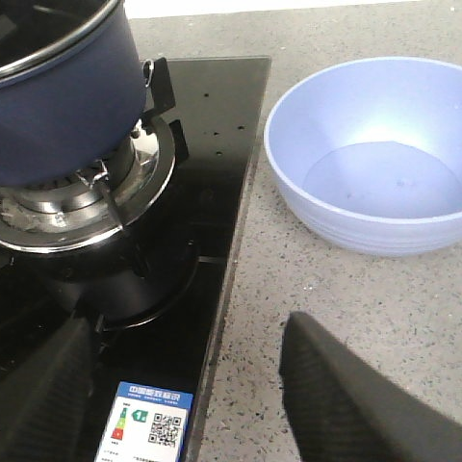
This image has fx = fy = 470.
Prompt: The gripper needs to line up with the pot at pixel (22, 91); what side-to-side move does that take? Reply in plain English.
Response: Roughly 9.2cm left.

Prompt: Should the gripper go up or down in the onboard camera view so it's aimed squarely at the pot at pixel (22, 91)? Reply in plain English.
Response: Up in the wrist-cam view.

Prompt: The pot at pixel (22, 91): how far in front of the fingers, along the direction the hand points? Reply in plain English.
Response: Around 17.7cm forward.

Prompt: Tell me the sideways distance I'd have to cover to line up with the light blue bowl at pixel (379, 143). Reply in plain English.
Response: I'd say 14.4cm right.

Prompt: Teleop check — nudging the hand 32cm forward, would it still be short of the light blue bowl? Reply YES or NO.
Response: NO

